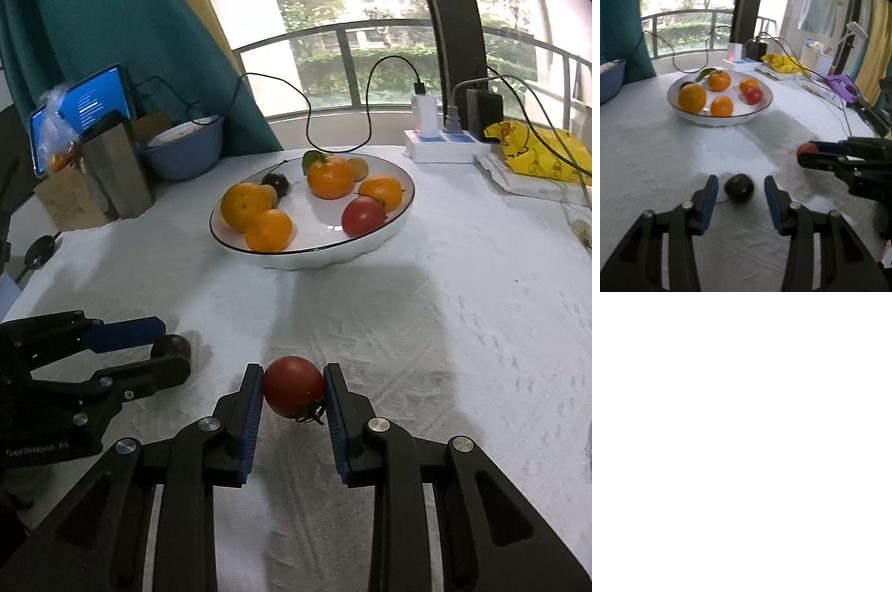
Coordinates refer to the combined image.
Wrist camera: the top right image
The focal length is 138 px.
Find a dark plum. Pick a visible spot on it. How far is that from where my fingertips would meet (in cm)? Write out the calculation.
Where the fingertips would meet: pixel (739, 180), depth ≈ 13.1 cm
Dark plum: pixel (739, 188), depth ≈ 11.3 cm
Ahead = object depth − fingertip depth = 11.3 − 13.1 = -1.8 cm
Right of the fingertips ≈ -0.1 cm
Down from the fingertips ≈ 0.2 cm
Distance = √(ahead² + right² + down²) = √((-1.8)² + (-0.1)² + 0.2²) = 1.8 cm
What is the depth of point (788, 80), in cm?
36.2
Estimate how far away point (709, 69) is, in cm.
22.7
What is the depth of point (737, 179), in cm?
11.9
